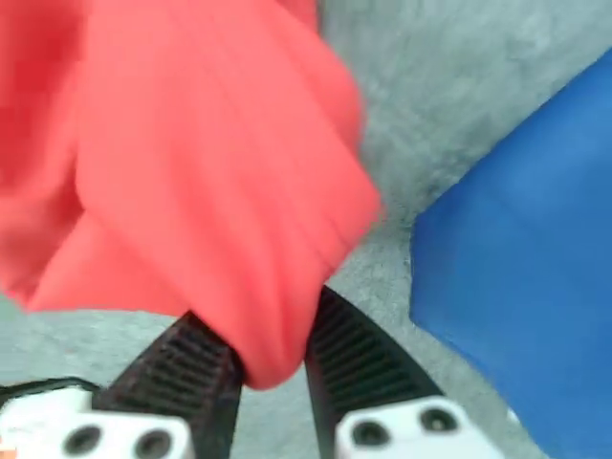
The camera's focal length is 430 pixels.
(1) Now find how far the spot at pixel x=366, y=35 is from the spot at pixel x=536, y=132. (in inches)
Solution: Around 2.3 in.
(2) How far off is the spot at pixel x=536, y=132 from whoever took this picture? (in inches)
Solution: Somewhere near 5.1 in.
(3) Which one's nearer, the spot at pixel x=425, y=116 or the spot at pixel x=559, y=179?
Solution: The spot at pixel x=559, y=179 is nearer.
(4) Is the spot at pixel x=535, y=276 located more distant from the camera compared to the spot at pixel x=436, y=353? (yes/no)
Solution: No.
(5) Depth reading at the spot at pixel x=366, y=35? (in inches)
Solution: It's about 5.2 in away.
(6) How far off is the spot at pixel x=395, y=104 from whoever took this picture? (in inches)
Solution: 5.6 in from the camera.
